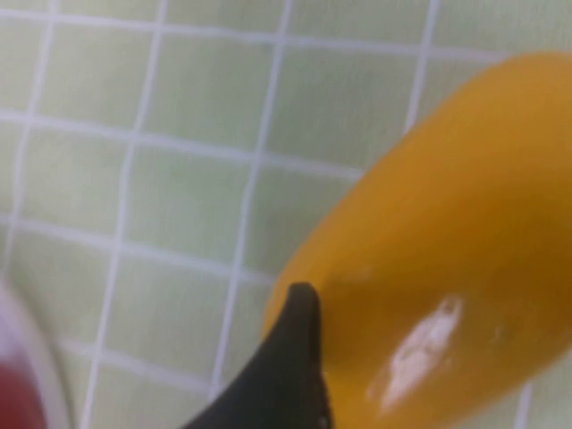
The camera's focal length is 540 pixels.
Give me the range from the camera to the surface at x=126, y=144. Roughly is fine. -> 213 mm.
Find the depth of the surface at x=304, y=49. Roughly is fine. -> 195 mm.
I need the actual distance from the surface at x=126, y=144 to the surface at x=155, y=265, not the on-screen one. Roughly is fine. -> 49 mm.
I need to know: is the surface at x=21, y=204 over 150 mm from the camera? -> Yep.
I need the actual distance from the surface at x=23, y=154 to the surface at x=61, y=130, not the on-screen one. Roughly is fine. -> 20 mm.
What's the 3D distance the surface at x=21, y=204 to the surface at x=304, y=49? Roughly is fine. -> 130 mm.
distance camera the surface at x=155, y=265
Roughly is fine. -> 205 mm.
